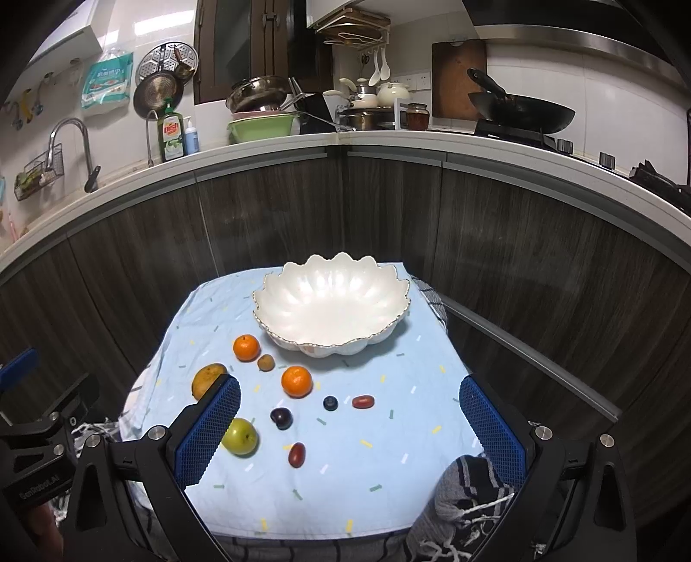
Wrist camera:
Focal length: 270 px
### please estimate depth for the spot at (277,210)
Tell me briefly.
Measured from the camera, the spot at (277,210) is 72.5 centimetres away.

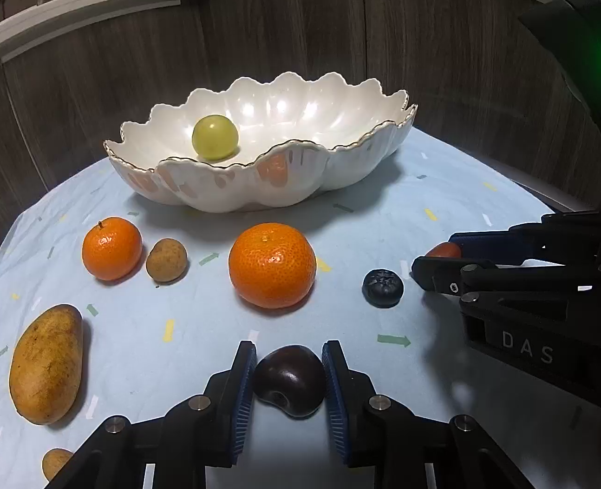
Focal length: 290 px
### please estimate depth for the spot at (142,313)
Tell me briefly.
Measured from the camera, the spot at (142,313) is 14.6 centimetres away.

